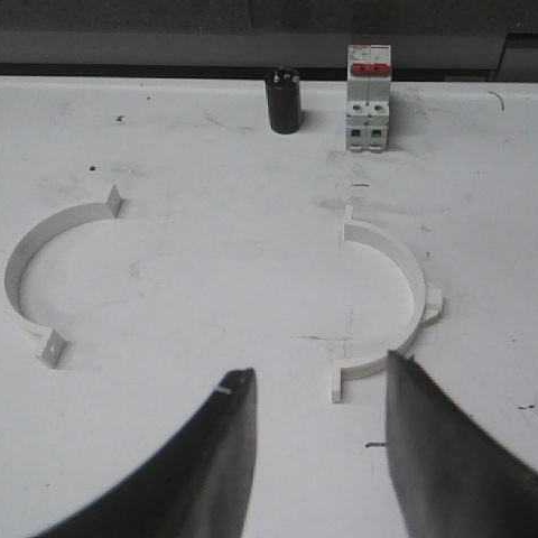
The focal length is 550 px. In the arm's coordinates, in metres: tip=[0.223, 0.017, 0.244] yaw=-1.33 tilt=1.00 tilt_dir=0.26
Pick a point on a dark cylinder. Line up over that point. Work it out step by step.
Dark cylinder: at (280, 81)
Going straight down, the gripper lands: below the picture
Offset right in the picture ~ -0.038 m
Offset up in the picture ~ 0.349 m
Picture right, in the arm's axes = (cos(yaw), sin(yaw)) = (cos(-1.33), sin(-1.33)) = (0.238, -0.971)
Picture up, in the arm's axes = (-sin(yaw), cos(yaw)) = (0.971, 0.238)
Move = offset right * picture right + offset up * picture up = -0.038 * (0.238, -0.971) + 0.349 * (0.971, 0.238) = (0.330, 0.120) m
Target = tip + move = (0.223, 0.017) + (0.330, 0.120) = (0.553, 0.137) m
Length of the move = sqrt(0.330**2 + 0.120**2) = 0.351 m
Lined up before moving (within 0.02 m)? 0.351 >= 0.02, so no
